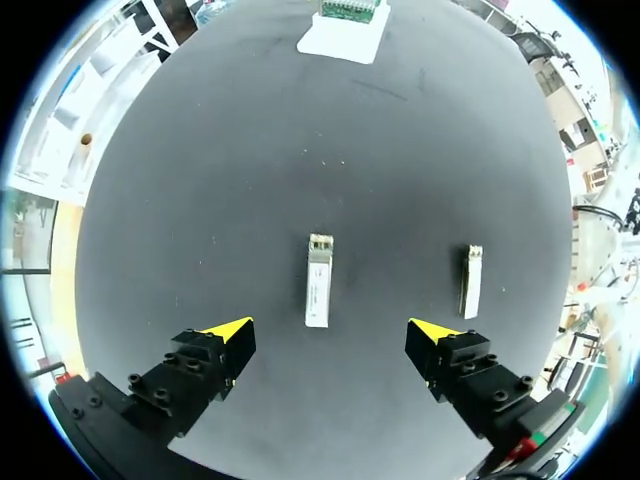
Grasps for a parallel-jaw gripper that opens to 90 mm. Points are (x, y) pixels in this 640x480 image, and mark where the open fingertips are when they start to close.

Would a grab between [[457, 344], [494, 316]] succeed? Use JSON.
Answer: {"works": false, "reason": "misses"}

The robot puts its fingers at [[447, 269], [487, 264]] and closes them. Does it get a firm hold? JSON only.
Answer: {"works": true}

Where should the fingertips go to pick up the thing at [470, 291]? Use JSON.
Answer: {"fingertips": [[452, 286], [483, 280]]}

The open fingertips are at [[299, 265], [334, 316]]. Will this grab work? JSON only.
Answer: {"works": false, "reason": "slips"}

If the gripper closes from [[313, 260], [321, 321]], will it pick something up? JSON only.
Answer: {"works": false, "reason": "too_narrow"}

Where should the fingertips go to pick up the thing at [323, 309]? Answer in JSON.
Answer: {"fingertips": [[290, 281], [346, 284]]}

